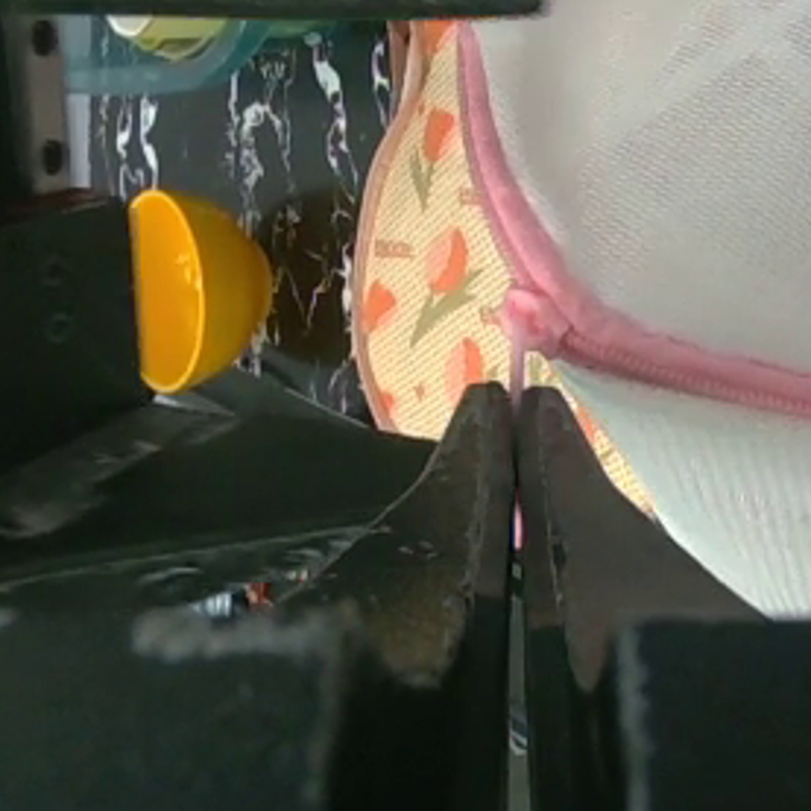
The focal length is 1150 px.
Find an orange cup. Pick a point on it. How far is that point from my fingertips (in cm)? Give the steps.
Where the fingertips would meet: at (513, 393), depth ≈ 14.9 cm
Orange cup: at (200, 273), depth ≈ 58.8 cm
Ahead = object depth - fingertip depth = 58.8 - 14.9 = 43.9 cm
Right of the fingertips ≈ -16.6 cm
Down from the fingertips ≈ -0.4 cm
Total distance = √(ahead² + right² + down²) = √(43.9² + (-16.6)² + (-0.4)²) = 46.9 cm
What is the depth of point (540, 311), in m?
0.14
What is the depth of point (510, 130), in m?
0.16
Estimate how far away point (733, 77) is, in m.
0.16
